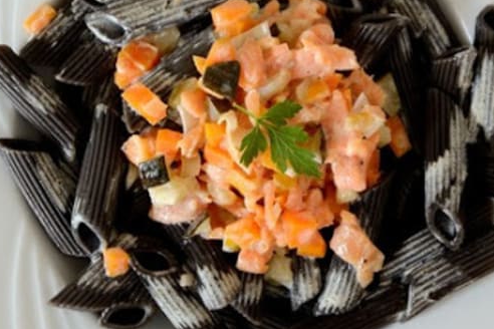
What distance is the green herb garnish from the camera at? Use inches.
Around 19.7 inches.
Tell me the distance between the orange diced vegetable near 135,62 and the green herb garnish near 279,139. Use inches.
Around 2.5 inches.
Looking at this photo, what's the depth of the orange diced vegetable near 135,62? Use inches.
Around 20.8 inches.
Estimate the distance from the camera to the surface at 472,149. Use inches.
Around 20.9 inches.
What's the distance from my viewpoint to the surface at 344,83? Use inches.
Around 20.6 inches.
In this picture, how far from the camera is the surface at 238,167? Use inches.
Around 20.0 inches.
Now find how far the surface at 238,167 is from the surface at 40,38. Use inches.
Around 3.3 inches.
